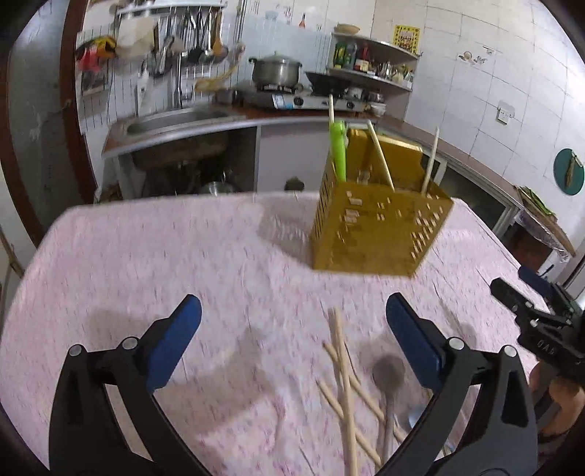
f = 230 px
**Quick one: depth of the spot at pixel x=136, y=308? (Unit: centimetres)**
20.0 cm

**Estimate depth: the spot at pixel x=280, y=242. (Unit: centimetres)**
31.5 cm

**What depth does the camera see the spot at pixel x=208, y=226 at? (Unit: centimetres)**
31.9 cm

